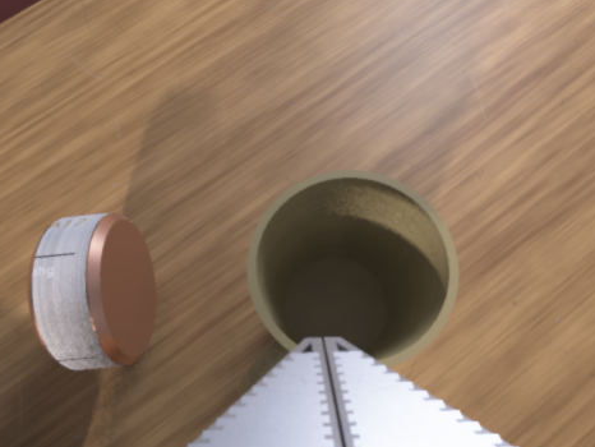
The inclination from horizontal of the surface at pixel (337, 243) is 84 degrees.
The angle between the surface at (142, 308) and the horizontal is 90 degrees.
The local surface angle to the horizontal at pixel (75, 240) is 22 degrees.
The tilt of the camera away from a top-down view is 21 degrees.
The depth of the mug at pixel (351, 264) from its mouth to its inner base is 10.0 cm.
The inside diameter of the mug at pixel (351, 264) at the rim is 7.7 cm.
